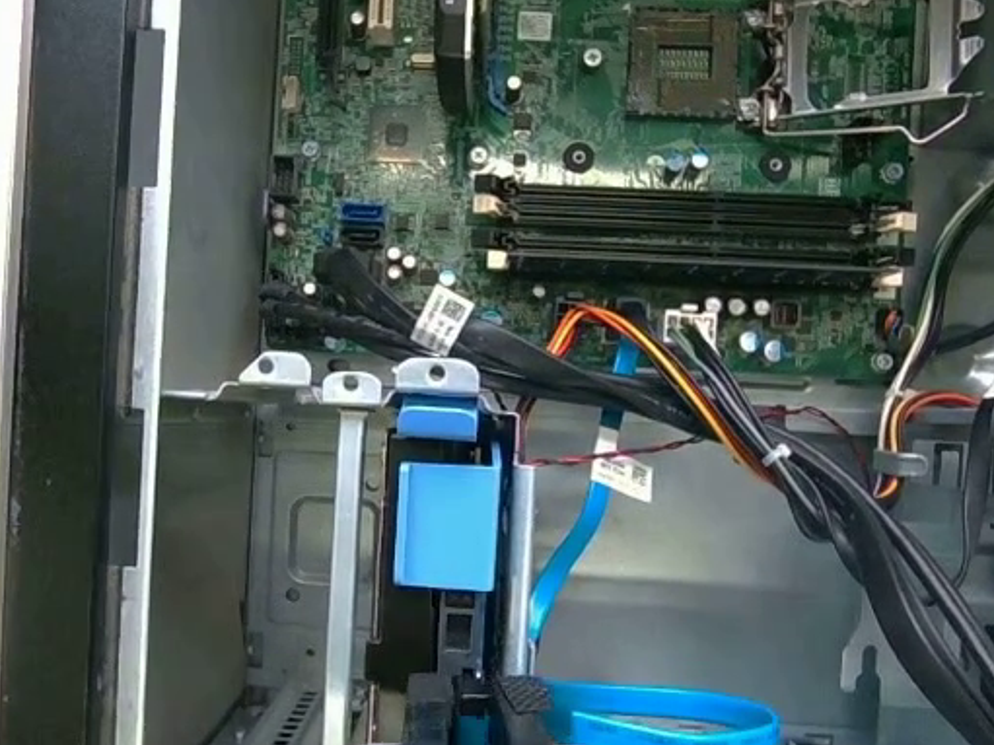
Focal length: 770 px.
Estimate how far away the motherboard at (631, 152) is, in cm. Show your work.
Real size ~ 24.3 cm
Endpoints: (274, 142), (908, 161)
Apparent size = sqrt((908 - 274)**2 + (161 - 142)**2) = 634 px
Distance = focal length * real size / apparent size = 770 * 24.3 / 634 = 29.5 cm
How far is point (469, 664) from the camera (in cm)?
16.7
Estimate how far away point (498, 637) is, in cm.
17.3
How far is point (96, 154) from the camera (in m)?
0.147
